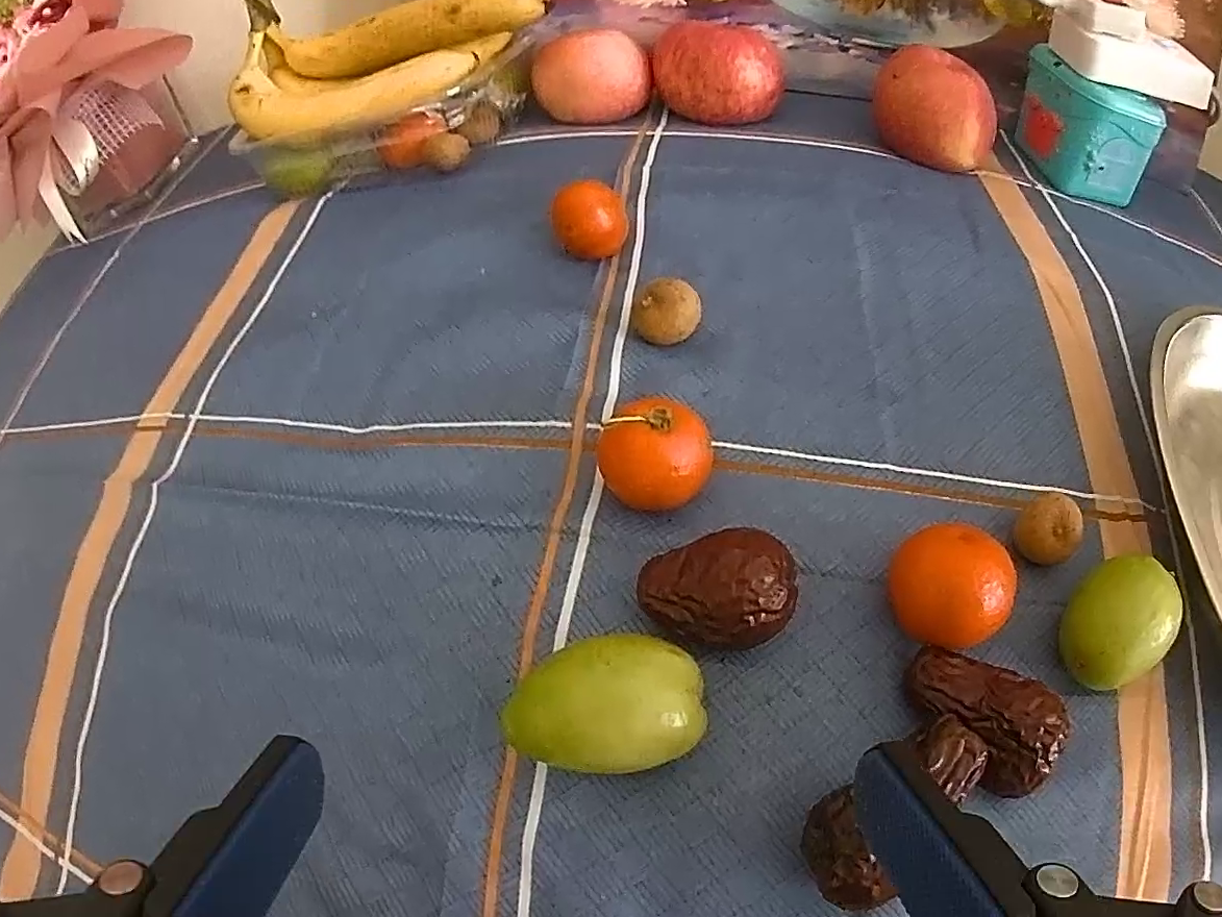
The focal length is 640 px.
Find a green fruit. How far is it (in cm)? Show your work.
Pixel: (615, 701)
Edge pixels: (507, 703), (703, 703)
Size in pixels = 703 − 507 = 196 px
Real size ≈ 5.0 cm
Distance = focal length × real size ÷ size in pixels = 640 × 5.0 ÷ 196 = 16.3 cm
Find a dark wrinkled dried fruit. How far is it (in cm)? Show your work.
Pixel: (725, 589)
Edge pixels: (655, 620), (795, 564)
Size in pixels = √((795 − 655)² + (620 − 564)²) = 151 px
Real size ≈ 4.2 cm
Distance = focal length × real size ÷ size in pixels = 640 × 4.2 ÷ 151 = 17.8 cm
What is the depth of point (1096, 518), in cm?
18.1
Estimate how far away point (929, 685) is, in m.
0.157
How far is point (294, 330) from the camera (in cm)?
27.8
